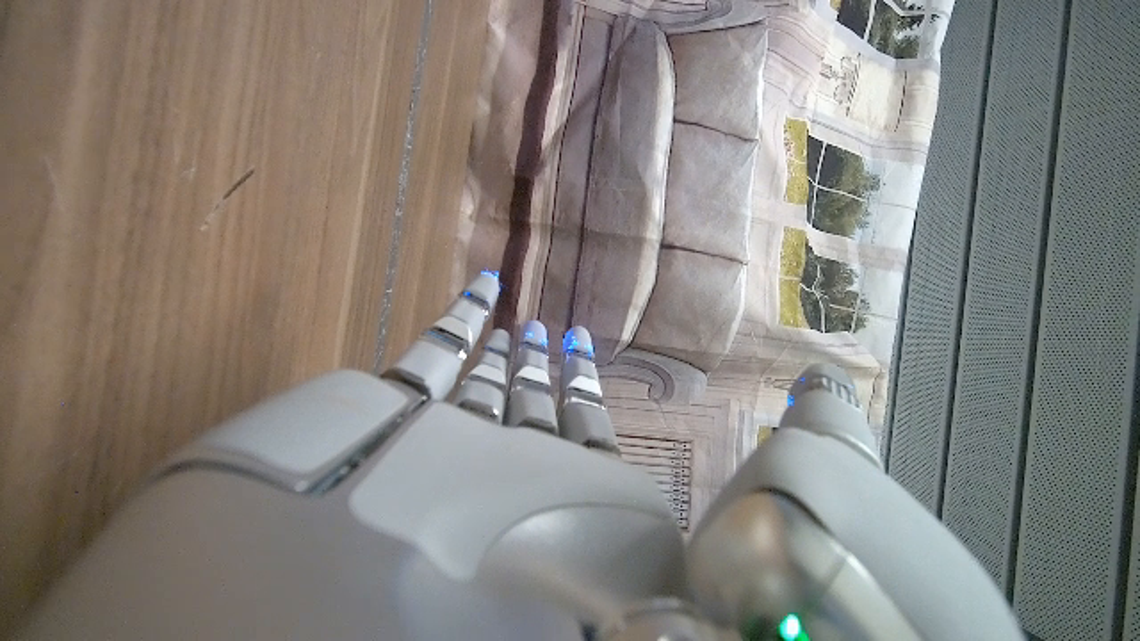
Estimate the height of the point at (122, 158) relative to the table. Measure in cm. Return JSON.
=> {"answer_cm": 0.0}
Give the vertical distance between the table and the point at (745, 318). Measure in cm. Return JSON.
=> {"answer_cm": 45.9}
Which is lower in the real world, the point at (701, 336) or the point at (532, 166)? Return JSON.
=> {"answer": "point at (532, 166)"}
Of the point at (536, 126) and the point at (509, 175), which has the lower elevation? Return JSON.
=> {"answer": "point at (509, 175)"}
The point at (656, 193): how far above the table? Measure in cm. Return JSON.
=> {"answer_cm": 29.2}
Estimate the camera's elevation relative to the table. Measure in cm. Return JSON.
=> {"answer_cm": 12.9}
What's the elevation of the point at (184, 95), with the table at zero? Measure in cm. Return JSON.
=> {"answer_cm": 0.0}
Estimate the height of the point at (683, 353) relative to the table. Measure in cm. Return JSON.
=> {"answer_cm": 37.9}
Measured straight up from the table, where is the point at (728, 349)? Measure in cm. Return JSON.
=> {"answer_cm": 44.7}
